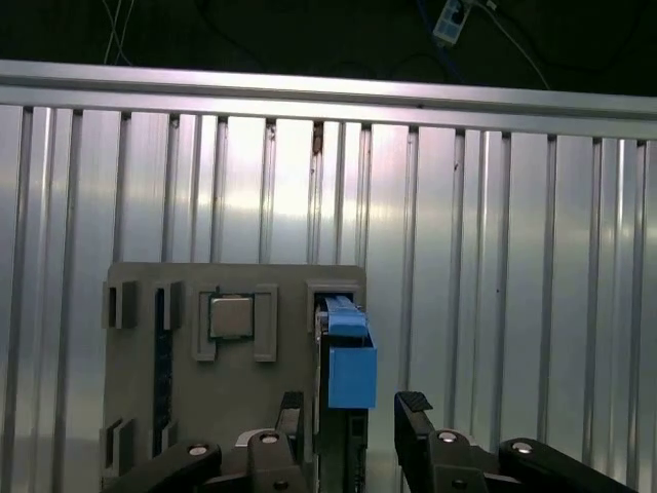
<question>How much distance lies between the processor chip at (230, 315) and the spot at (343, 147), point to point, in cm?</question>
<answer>It's about 16.5 centimeters.</answer>
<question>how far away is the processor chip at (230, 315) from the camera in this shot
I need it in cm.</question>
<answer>Estimated at 31.7 centimeters.</answer>
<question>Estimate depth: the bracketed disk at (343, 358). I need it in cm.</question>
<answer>That's 17.6 centimeters.</answer>
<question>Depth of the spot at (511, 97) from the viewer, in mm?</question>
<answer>343 millimeters or so.</answer>
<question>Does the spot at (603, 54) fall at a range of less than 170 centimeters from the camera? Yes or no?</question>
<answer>Yes</answer>
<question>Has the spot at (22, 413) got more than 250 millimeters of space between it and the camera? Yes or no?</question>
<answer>Yes</answer>
